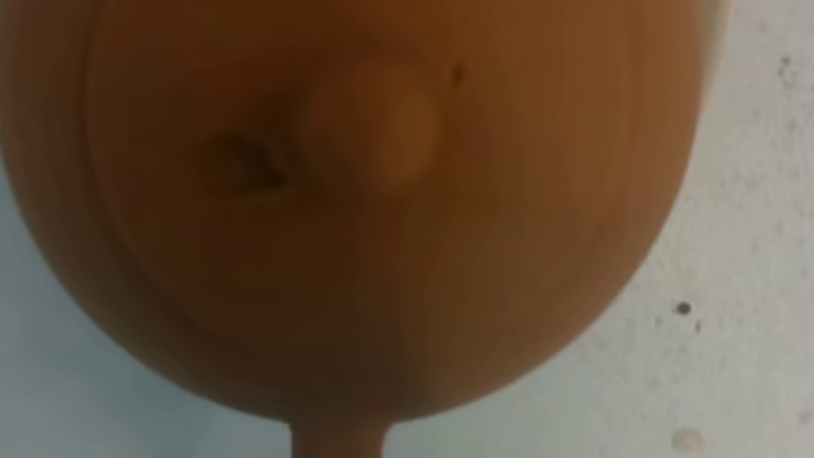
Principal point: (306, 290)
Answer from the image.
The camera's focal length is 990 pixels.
Please state where the small knob is relative to the camera as three numbers (x, y, z) in cm, using axes x right, y down, z forward.
[0.6, -1.7, 10.1]
Express the location of the brown teapot relative to the camera as a 3D vector in cm, with the axes being x right, y down, z forward.
[0.4, -1.4, 10.2]
